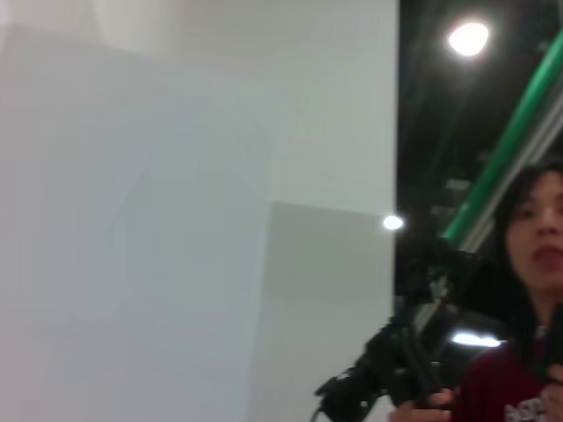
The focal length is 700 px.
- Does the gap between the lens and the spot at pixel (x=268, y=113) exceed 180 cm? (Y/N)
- N
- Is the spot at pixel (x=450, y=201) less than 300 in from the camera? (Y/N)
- Y
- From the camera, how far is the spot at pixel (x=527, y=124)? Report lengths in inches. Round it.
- 143 in
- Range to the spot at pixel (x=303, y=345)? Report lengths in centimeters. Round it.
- 182 cm
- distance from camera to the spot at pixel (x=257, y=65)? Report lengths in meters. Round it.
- 2.25 m
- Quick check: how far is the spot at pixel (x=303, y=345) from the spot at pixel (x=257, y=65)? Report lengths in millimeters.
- 927 mm
